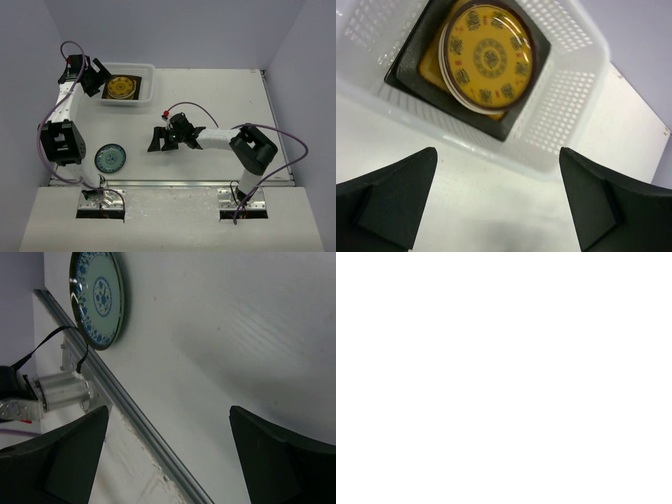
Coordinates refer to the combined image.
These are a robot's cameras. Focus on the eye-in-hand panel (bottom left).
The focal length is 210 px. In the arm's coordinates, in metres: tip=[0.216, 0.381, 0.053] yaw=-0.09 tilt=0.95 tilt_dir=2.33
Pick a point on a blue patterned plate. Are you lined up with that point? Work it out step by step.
Blue patterned plate: pixel (96, 296)
Spot straight below the gripper: (217, 391)
Offset right in the image ≈ -0.201 m
Offset up in the image ≈ 0.098 m
Image right, in the arm's axes = (cos(yaw), sin(yaw)) = (cos(-0.09), sin(-0.09)) = (0.996, -0.090)
Image up, in the arm's axes = (-sin(yaw), cos(yaw)) = (0.090, 0.996)
Move = offset right × image right + offset up × image up = -0.201 × (0.996, -0.090) + 0.098 × (0.090, 0.996) = (-0.191, 0.116) m
Target = tip + move = (0.216, 0.381) + (-0.191, 0.116) = (0.025, 0.497) m
Length of the move = √((-0.191)² + 0.116²) = 0.223 m
Lined up (within 0.02 m)? 0.223 ≥ 0.02, so no
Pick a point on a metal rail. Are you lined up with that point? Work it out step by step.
Metal rail: pixel (131, 415)
Spot straight below the gripper: (217, 391)
Offset right in the image ≈ -0.147 m
Offset up in the image ≈ -0.074 m
Image right, in the arm's axes = (cos(yaw), sin(yaw)) = (cos(-0.09), sin(-0.09)) = (0.996, -0.090)
Image up, in the arm's axes = (-sin(yaw), cos(yaw)) = (0.090, 0.996)
Move = offset right × image right + offset up × image up = -0.147 × (0.996, -0.090) + (-0.074) × (0.090, 0.996) = (-0.153, -0.060) m
Target = tip + move = (0.216, 0.381) + (-0.153, -0.060) = (0.063, 0.321) m
Length of the move = √((-0.153)² + (-0.060)²) = 0.164 m
Lined up (within 0.02 m)? 0.164 ≥ 0.02, so no
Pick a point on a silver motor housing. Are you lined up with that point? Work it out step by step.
Silver motor housing: pixel (63, 391)
Spot straight below the gripper: (217, 391)
Offset right in the image ≈ -0.265 m
Offset up in the image ≈ -0.050 m
Image right, in the arm's axes = (cos(yaw), sin(yaw)) = (cos(-0.09), sin(-0.09)) = (0.996, -0.090)
Image up, in the arm's axes = (-sin(yaw), cos(yaw)) = (0.090, 0.996)
Move = offset right × image right + offset up × image up = -0.265 × (0.996, -0.090) + (-0.050) × (0.090, 0.996) = (-0.268, -0.026) m
Target = tip + move = (0.216, 0.381) + (-0.268, -0.026) = (-0.052, 0.355) m
Length of the move = √((-0.268)² + (-0.026)²) = 0.269 m
Lined up (within 0.02 m)? 0.269 ≥ 0.02, so no
